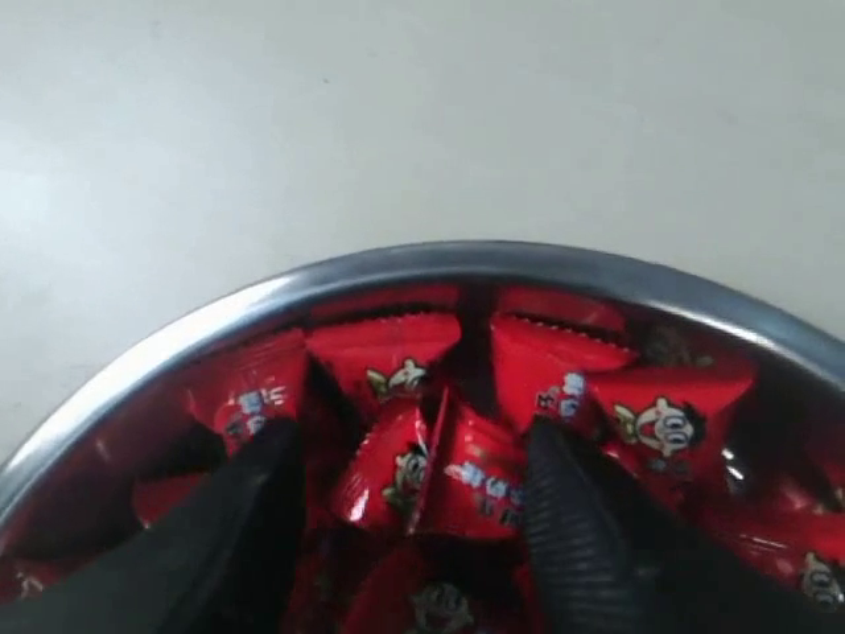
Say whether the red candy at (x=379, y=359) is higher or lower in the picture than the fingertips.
higher
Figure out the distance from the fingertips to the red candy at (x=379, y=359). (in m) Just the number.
0.022
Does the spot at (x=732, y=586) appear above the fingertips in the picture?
no
